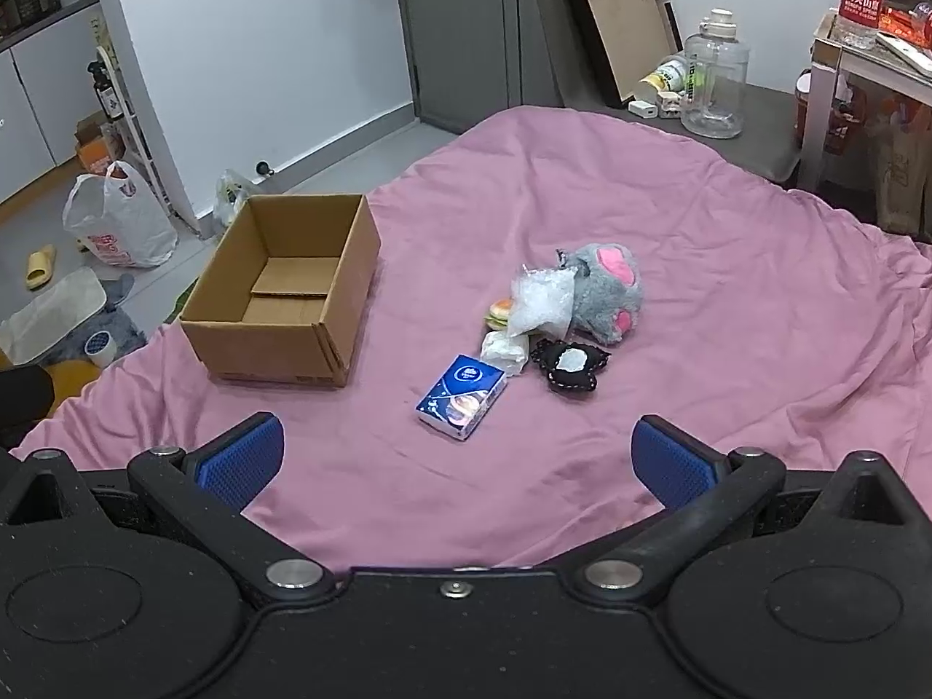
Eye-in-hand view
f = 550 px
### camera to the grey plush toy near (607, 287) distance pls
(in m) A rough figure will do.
0.48m

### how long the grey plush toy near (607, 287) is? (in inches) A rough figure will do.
4in

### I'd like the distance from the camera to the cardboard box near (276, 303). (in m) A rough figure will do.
0.61m

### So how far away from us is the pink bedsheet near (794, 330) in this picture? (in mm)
487mm

